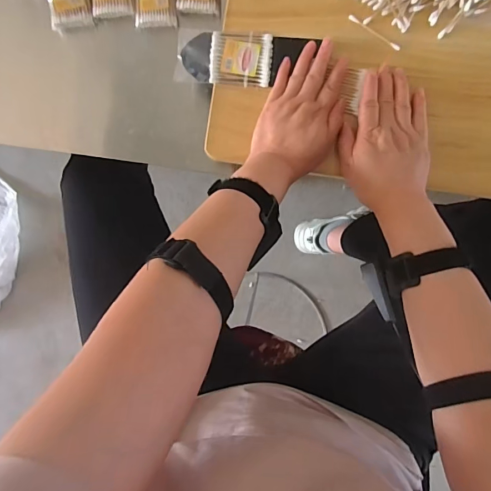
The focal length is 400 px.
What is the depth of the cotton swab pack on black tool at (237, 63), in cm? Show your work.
Edge pixels: (209, 60), (271, 60)
Physical size across the view ≈ 7.6 cm
Apparent size = 271 - 209 = 62 px
Distance = focal length · physical size / apparent size = 400 · 7.6 / 62 = 49.0 cm
